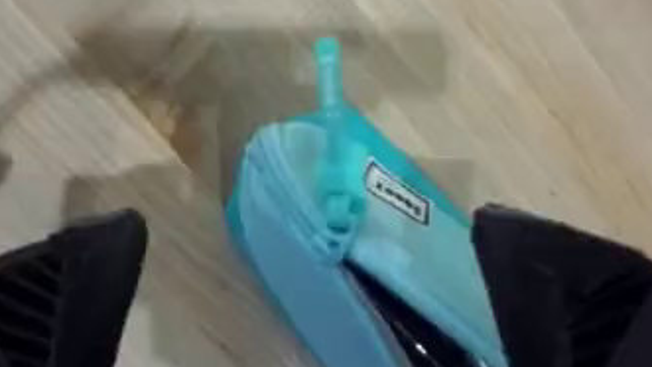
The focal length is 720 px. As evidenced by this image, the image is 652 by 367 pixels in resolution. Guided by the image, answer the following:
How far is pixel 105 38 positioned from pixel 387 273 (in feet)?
0.534

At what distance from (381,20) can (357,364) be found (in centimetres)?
15.5

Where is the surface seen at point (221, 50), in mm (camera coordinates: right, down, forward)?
(-47, -59, 318)

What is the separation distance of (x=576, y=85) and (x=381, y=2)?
0.105m

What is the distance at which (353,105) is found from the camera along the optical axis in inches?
13.11

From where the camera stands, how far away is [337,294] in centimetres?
25.1

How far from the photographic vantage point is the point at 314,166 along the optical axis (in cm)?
26.4

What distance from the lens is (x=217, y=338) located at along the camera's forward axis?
333 millimetres

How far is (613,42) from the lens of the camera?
0.355 m

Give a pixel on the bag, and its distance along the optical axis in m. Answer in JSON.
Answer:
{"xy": [394, 324], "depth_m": 0.248}

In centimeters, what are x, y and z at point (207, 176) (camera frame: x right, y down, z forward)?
(-5.4, -0.3, 32.4)

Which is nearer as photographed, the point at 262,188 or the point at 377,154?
the point at 262,188

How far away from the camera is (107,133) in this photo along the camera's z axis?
31.3 cm

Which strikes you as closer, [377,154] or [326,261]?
[326,261]

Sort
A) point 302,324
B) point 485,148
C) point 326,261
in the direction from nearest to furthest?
point 326,261
point 302,324
point 485,148

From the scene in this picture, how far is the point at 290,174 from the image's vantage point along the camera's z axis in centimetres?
26.0

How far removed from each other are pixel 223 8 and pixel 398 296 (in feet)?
0.502

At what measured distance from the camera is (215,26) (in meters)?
0.317
